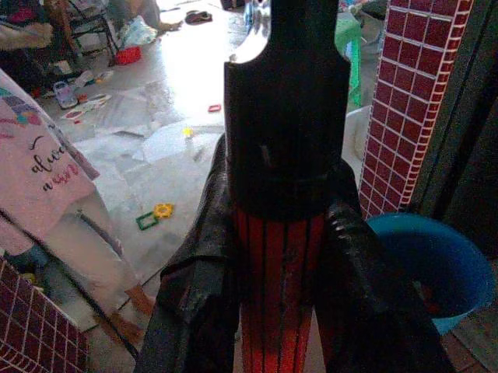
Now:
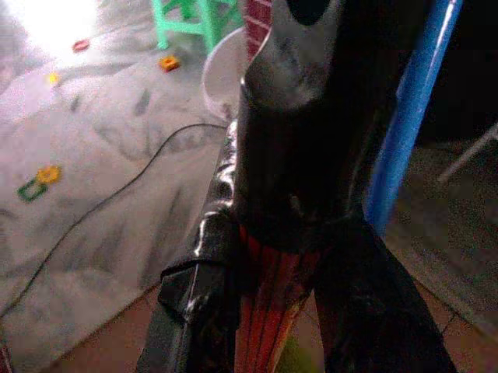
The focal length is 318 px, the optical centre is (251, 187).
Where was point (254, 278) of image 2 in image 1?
on the gripper
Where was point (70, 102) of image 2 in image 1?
[196, 152]
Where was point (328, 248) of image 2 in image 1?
on the gripper
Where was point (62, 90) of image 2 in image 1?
[192, 141]
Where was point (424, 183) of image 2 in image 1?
out of view
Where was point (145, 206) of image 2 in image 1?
hidden
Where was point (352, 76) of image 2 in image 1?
on the gripper
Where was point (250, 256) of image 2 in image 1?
on the gripper
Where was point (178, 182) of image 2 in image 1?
hidden
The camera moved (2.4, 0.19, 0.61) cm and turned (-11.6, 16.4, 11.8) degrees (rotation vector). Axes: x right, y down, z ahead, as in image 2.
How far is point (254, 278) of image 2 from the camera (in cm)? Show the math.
Same point in image 1: it moves with the camera, so can't triangulate
Depth by eye ≈ 7.7 cm
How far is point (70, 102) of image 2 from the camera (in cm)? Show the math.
Same point in image 1: (196, 152)
Lens distortion: small
Without the rotation = (196, 152) rotated by (11.6, -16.4, -11.8) degrees = (75, 102)
Disparity in x = 75 - 70 = 5 px, too small to triangulate
Depth by eye ≈ 125.3 cm
